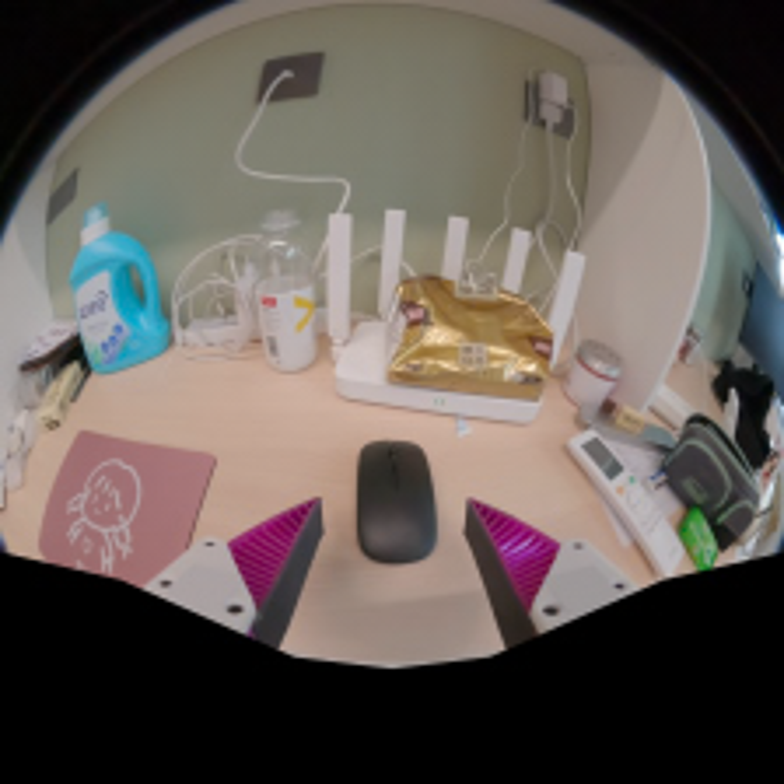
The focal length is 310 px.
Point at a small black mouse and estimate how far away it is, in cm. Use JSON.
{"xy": [397, 505], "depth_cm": 20.4}
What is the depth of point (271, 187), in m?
0.33
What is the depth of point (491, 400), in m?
0.29
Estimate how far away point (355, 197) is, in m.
0.35
